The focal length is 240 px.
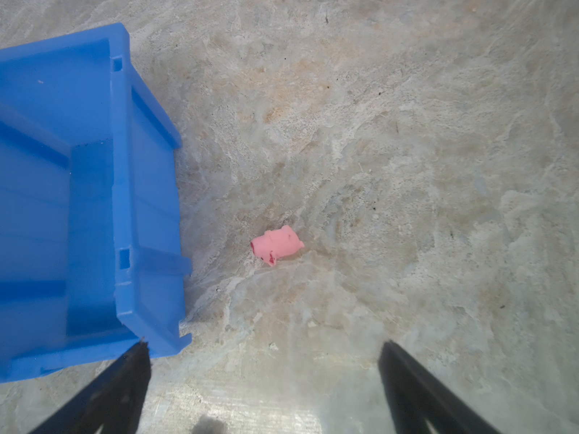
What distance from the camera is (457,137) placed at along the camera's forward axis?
283 mm

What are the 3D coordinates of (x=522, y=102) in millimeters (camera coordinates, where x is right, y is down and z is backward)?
(252, -117, -292)

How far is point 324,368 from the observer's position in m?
0.234

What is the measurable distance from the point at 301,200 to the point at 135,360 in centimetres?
20.7

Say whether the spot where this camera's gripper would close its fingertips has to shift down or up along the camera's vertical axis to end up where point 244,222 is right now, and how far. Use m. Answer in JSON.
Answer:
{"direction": "up", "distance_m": 0.044}

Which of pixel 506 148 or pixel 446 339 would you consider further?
pixel 506 148

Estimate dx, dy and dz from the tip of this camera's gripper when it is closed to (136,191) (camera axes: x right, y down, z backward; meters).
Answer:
(-0.105, -0.068, -0.079)

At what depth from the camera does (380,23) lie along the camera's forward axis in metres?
0.311

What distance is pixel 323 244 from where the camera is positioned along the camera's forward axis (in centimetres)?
25.7

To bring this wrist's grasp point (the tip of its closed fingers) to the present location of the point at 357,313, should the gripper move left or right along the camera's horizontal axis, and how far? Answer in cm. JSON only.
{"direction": "right", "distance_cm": 7.5}

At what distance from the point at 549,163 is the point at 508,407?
0.225m

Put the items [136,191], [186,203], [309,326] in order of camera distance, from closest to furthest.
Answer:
1. [136,191]
2. [309,326]
3. [186,203]

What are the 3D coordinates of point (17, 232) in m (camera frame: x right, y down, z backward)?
(-0.245, 0.013, -0.196)

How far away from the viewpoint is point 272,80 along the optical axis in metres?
0.294

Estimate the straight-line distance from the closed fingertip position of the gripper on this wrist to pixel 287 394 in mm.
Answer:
171

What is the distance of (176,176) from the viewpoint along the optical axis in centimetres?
26.8

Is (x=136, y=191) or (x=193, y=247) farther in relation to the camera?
(x=193, y=247)

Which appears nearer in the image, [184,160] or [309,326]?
[309,326]

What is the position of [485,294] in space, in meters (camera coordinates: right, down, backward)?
(0.185, 0.069, -0.251)

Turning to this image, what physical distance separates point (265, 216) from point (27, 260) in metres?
0.226

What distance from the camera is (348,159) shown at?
276mm

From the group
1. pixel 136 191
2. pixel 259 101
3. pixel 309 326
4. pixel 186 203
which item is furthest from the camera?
pixel 259 101

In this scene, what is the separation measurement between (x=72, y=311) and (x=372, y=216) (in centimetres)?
32.7

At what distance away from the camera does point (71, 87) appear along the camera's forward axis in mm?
199

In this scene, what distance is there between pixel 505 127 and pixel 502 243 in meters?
0.120

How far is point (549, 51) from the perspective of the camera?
30.5cm

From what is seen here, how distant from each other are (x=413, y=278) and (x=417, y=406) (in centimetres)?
19.2
